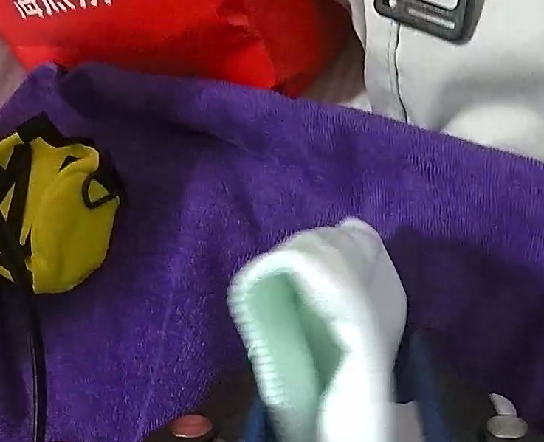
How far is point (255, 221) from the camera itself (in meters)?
0.178

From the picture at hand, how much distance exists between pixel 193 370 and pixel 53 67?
0.205 metres

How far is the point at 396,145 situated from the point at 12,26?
0.815 feet

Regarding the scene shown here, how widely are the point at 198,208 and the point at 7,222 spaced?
90 millimetres

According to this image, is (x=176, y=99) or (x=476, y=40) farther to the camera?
(x=176, y=99)

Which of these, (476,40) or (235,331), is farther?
(235,331)

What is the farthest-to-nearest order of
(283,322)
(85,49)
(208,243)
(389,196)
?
(85,49) → (208,243) → (389,196) → (283,322)

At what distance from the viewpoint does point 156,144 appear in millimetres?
212

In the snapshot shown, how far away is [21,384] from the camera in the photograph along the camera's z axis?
0.172 m

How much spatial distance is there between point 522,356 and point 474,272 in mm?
31

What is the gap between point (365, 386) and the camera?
8.7cm

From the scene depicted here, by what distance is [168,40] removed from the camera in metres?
0.186

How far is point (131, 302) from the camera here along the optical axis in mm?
179

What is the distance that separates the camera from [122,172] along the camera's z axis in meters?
0.212

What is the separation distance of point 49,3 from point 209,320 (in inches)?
7.05

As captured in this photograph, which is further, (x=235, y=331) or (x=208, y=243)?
(x=208, y=243)

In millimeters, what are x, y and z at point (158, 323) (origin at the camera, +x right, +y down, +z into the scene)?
(-44, 39, 167)

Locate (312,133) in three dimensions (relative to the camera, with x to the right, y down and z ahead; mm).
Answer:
(15, -33, 166)

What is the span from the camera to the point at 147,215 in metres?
0.199

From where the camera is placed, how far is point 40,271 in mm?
181

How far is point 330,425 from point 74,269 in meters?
0.143

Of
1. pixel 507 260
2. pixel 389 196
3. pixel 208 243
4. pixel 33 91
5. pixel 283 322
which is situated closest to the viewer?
pixel 283 322

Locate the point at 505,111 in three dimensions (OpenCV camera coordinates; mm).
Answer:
(73, -35, 127)
